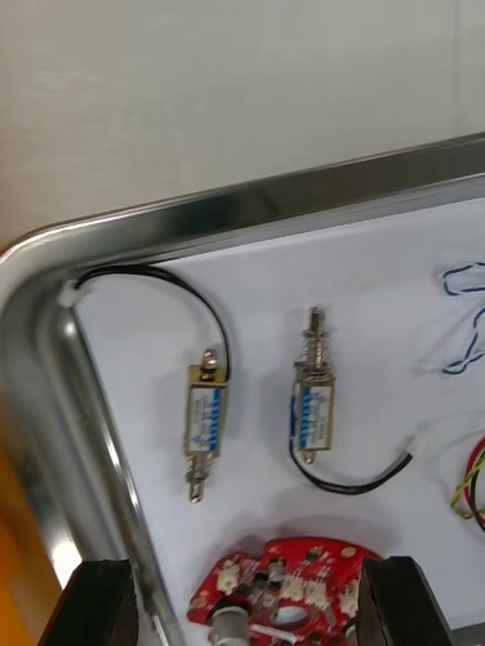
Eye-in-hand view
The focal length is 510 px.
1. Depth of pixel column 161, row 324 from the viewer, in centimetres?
18.0 centimeters
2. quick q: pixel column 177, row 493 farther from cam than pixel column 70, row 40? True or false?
true
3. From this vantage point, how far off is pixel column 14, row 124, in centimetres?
15.7 centimeters
